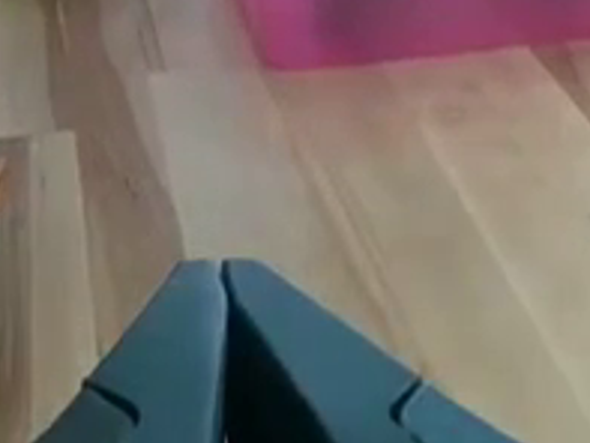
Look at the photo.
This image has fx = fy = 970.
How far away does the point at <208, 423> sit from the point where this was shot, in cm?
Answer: 6.9cm.
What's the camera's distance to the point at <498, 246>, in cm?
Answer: 45.5cm.
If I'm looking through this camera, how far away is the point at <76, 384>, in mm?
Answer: 382mm.
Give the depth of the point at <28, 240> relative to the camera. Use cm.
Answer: 43.9cm.
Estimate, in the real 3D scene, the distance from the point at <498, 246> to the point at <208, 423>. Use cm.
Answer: 39.7cm.
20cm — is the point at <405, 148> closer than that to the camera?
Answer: No.
